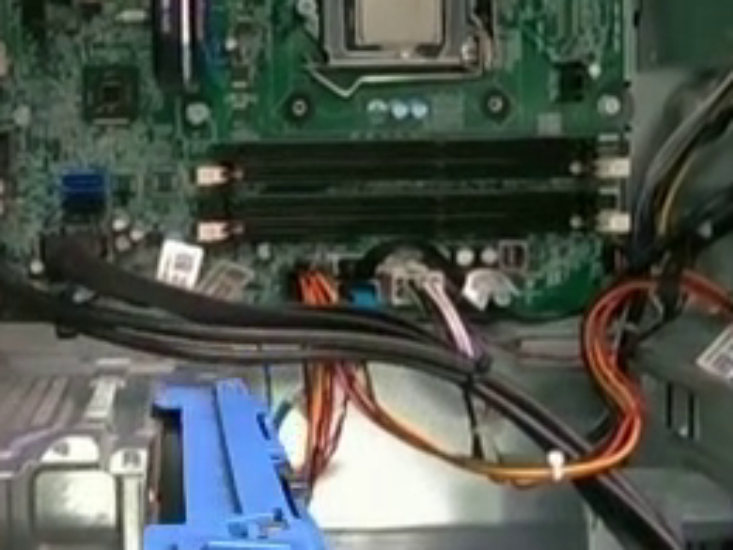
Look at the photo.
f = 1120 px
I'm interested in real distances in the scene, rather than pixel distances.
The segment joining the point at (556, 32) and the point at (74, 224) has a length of 19.7 centimetres.
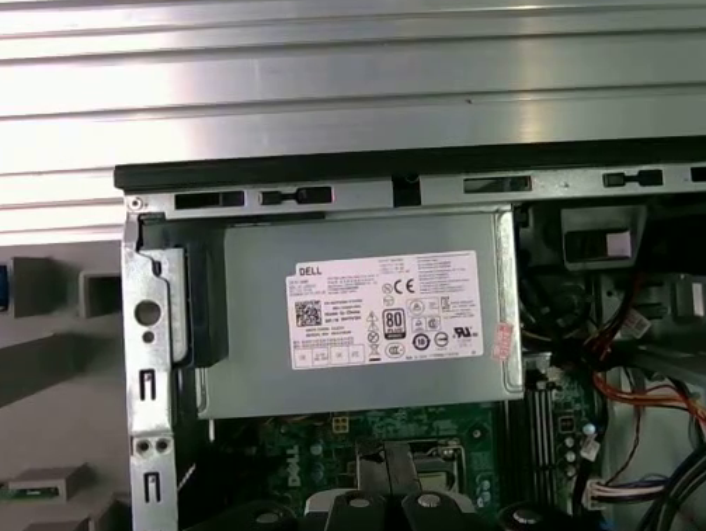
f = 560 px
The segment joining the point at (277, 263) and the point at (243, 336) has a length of 3.2 centimetres.
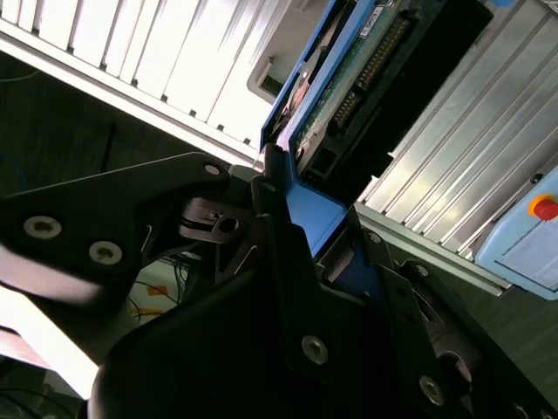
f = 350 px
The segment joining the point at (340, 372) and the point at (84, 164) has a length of 153.4 centimetres.
